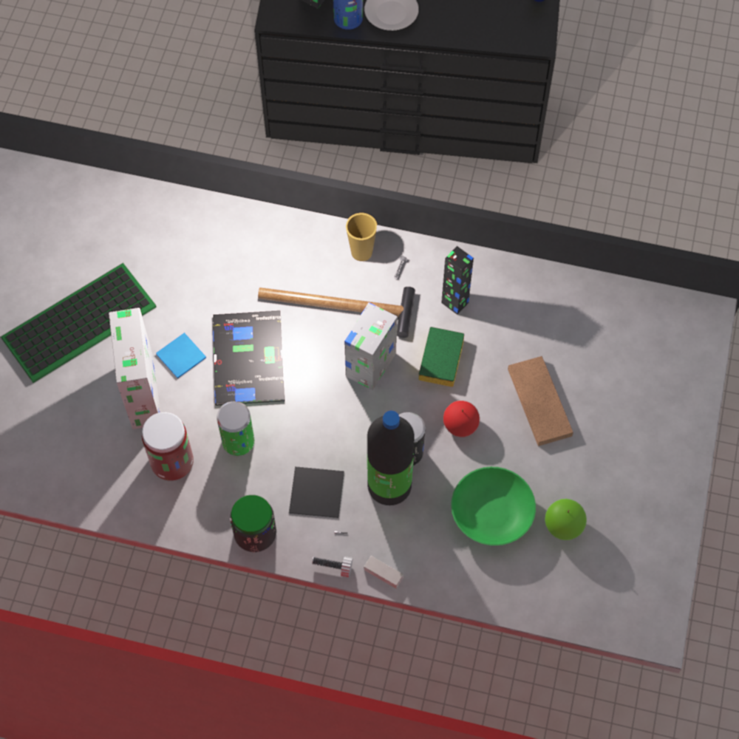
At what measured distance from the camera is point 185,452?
2.846 metres

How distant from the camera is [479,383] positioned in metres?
3.018

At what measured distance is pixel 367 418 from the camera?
2.983 m

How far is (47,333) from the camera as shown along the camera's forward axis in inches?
120.23

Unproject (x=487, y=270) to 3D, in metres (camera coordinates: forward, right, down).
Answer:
(3.141, 0.251, -0.212)

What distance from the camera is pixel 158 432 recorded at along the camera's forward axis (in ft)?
9.205

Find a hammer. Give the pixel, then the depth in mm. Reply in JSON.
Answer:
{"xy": [347, 304], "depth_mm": 3076}

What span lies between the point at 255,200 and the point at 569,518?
99.9 centimetres

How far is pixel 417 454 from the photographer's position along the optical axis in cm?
289.4

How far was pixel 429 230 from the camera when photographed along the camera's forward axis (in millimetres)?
3163

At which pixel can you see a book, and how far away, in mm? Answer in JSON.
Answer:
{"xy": [248, 358], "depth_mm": 3035}

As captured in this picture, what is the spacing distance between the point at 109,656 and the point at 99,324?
775mm

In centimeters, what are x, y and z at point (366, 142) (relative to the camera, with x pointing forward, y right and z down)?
(434.5, -1.0, -66.8)

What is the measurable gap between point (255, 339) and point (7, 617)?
0.807 m

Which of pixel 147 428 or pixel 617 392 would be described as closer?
pixel 147 428

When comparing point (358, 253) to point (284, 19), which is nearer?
point (358, 253)

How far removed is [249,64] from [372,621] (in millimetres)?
1806

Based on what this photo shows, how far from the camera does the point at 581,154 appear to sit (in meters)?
4.371

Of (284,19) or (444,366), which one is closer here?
(444,366)
